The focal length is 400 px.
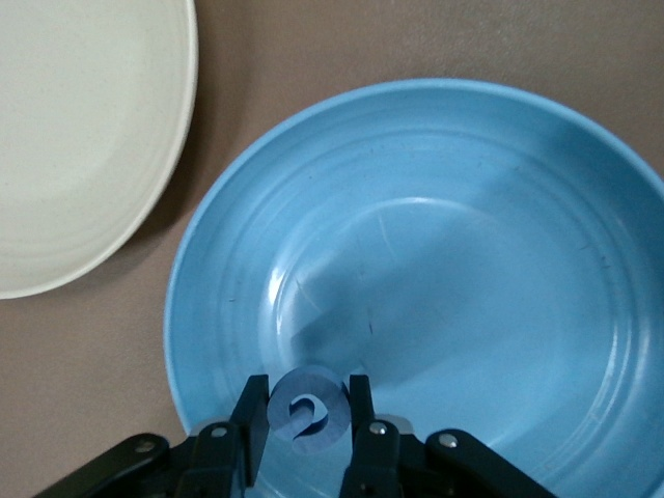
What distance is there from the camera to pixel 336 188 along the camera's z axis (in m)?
0.16

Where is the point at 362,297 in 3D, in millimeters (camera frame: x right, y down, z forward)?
(12, 19, 168)

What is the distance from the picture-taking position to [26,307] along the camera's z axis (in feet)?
0.65

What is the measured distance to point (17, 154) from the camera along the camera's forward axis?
0.18 m

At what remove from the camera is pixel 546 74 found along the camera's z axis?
5.92 inches

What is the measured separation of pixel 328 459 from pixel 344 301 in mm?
74

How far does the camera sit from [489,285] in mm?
160

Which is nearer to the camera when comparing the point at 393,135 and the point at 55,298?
the point at 393,135

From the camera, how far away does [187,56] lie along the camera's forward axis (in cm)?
14.1

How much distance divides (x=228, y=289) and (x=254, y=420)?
59 mm

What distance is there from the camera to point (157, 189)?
0.15 metres

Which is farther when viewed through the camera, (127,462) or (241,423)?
(241,423)

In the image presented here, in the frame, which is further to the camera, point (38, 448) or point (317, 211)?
point (38, 448)

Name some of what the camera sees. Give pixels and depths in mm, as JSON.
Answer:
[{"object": "blue foam letter", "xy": [308, 412], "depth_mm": 142}]

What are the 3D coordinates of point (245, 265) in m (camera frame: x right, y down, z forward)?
(-0.037, 0.006, 0.169)

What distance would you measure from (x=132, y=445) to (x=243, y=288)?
0.07 m

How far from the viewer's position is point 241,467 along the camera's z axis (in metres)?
0.12

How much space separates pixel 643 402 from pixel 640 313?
0.03 m
